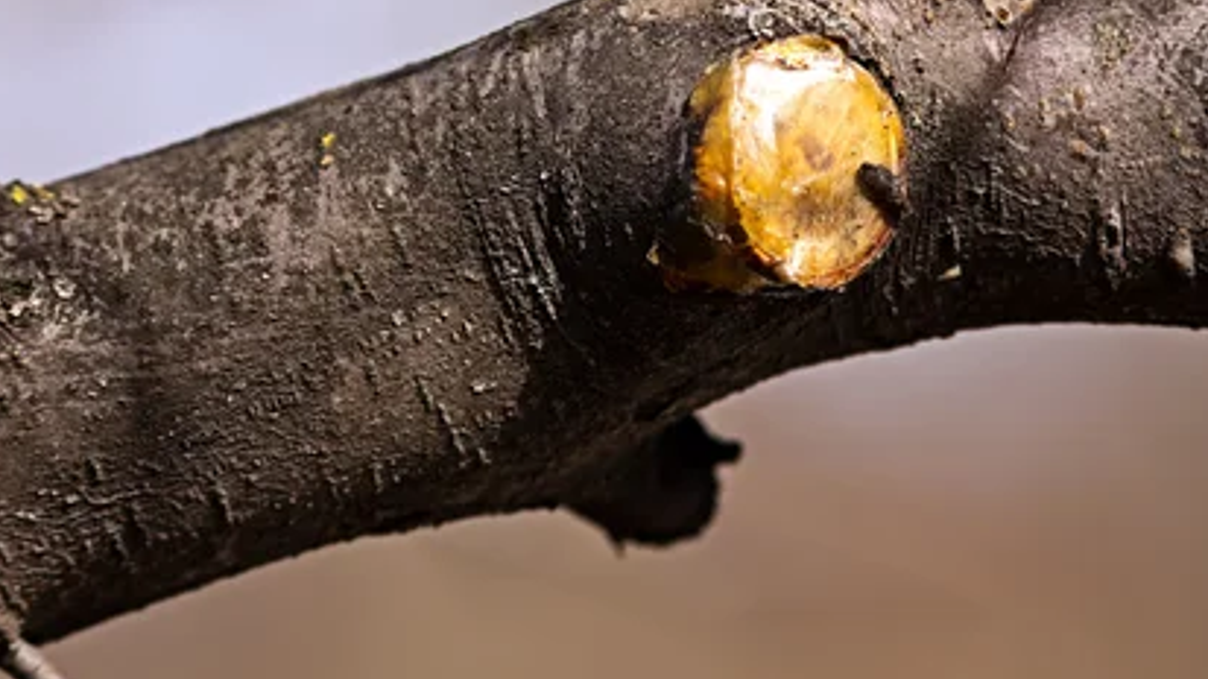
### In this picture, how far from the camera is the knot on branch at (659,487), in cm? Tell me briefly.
Roughly 38.9cm from the viewpoint.

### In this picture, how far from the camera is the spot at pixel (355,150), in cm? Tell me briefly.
Roughly 30.5cm from the viewpoint.

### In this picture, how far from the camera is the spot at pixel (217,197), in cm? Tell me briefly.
Roughly 30.7cm from the viewpoint.

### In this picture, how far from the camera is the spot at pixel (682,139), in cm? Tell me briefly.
Roughly 28.7cm from the viewpoint.

